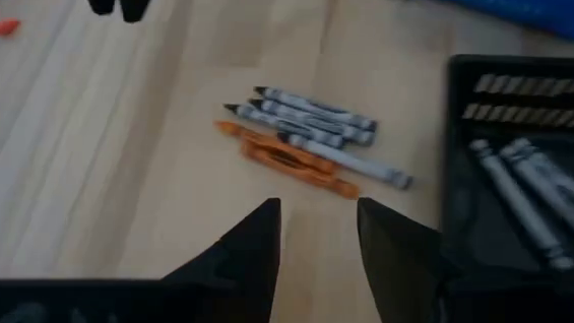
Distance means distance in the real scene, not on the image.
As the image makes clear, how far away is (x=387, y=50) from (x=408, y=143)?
0.074 meters

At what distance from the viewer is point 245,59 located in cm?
26.0

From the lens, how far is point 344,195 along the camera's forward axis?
0.201 m

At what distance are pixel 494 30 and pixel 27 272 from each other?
36.9cm

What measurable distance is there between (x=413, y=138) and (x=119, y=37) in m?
0.270

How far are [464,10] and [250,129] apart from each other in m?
0.176

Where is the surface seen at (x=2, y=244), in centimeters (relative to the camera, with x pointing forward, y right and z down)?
(25.1, -21.3, 6.2)

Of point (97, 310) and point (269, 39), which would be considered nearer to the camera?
point (97, 310)

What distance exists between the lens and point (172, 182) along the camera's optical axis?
23.6cm

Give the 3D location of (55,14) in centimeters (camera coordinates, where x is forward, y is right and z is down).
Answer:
(33.4, -23.4, -14.8)

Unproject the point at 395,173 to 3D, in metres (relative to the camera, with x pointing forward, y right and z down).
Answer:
(0.197, 0.066, 0.007)

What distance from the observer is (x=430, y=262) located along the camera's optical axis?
2.51 inches

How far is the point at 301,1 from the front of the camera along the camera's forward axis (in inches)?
10.50

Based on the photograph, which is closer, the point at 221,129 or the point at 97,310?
the point at 97,310

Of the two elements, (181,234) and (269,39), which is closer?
(181,234)

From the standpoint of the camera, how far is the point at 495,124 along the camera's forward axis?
18.6cm

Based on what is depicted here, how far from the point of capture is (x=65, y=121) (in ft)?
0.919

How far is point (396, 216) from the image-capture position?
0.291 ft

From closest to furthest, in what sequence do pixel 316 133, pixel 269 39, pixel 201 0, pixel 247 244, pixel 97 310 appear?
pixel 97 310 < pixel 247 244 < pixel 316 133 < pixel 269 39 < pixel 201 0

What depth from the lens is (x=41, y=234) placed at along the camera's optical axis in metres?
0.247

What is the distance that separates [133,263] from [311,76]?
178 mm

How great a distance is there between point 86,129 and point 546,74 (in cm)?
31.2

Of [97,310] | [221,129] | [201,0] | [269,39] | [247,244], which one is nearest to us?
[97,310]
